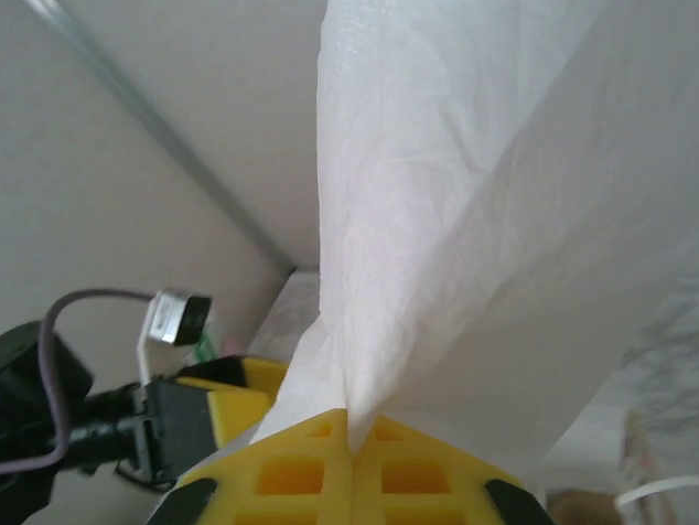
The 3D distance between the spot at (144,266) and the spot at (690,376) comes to 35.3 inches.
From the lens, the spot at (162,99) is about 33.3 inches away.
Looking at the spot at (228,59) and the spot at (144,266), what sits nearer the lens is the spot at (228,59).
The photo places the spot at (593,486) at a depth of 15.8 inches.
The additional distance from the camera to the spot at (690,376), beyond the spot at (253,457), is 16.5 inches.
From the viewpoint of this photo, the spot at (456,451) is 2.8 inches away.
